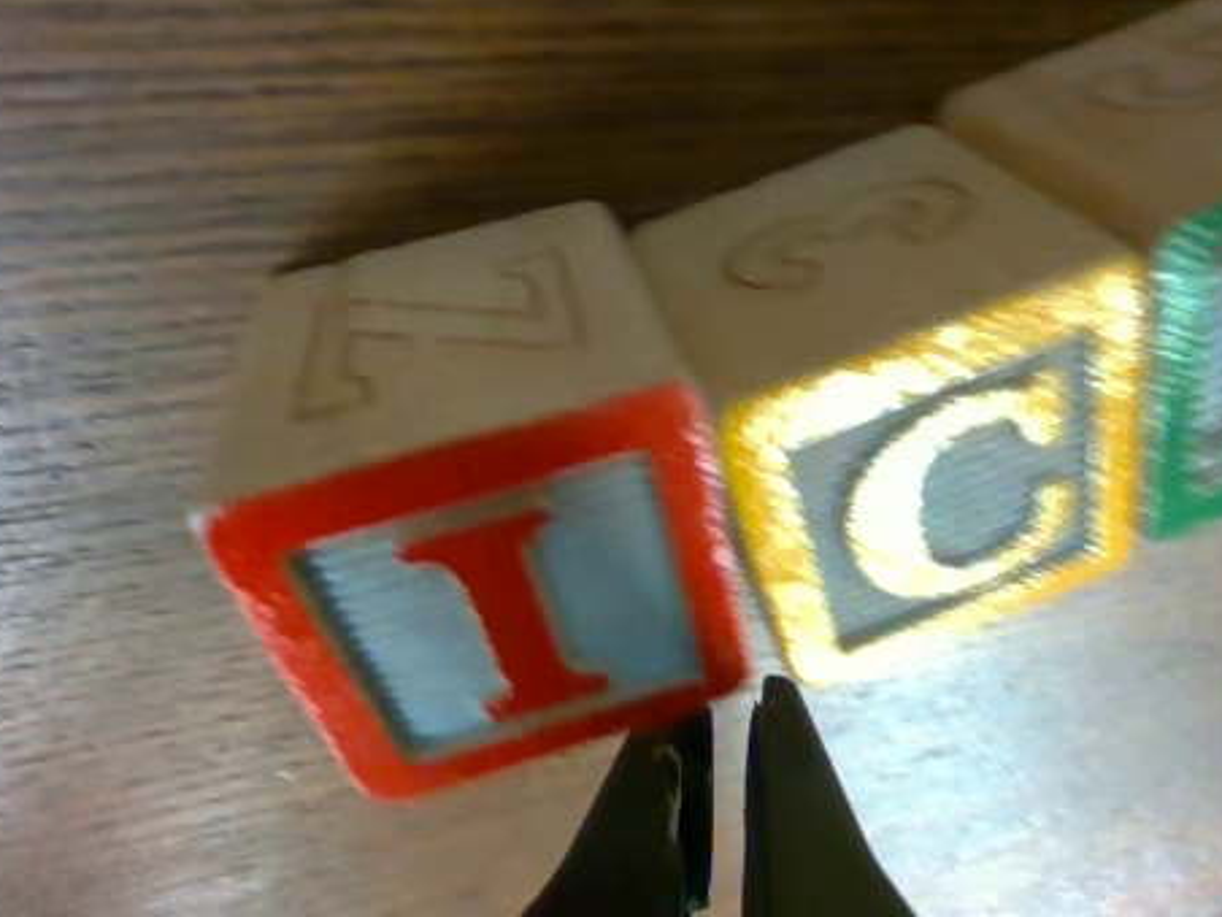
In this image, is the block seen at [463, 512] narrower than 10 mm?
[A] No [B] Yes
[A] No
Camera-to-block seen at [463, 512] range?
[A] 412 mm [B] 206 mm [C] 51 mm [D] 103 mm
[C] 51 mm
